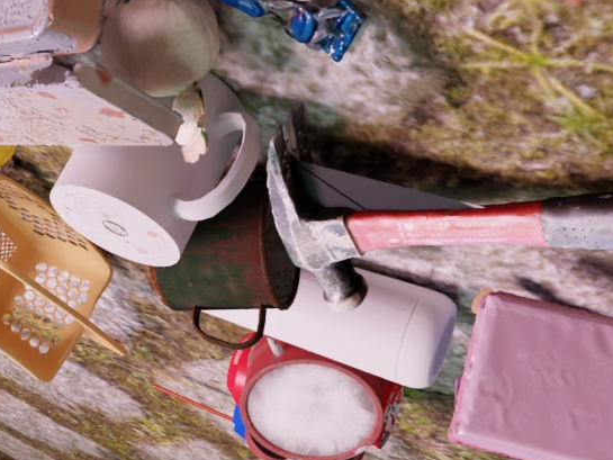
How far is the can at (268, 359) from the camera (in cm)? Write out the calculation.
Endpoints: (228, 376), (389, 436)
Actual size ≈ 15.0 cm
Apparent size = √((389 − 228)² + (436 − 376)²) = 172 px
Focal length ≈ 1030 px
Depth = focal length × actual size / apparent size = 1030 × 15.0 / 172 = 89.8 cm
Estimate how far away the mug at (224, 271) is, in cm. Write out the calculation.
Endpoints: (149, 279), (265, 175)
Actual size ≈ 10.1 cm
Apparent size = √((265 − 149)² + (279 − 175)²) = 156 px
Depth = focal length × actual size / apparent size = 1030 × 10.1 / 156 = 66.7 cm
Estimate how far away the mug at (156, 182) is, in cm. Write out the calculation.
Endpoints: (228, 86), (87, 240)
Actual size ≈ 12.1 cm
Apparent size = √((228 − 87)² + (240 − 86)²) = 209 px
Depth = focal length × actual size / apparent size = 1030 × 12.1 / 209 = 59.6 cm
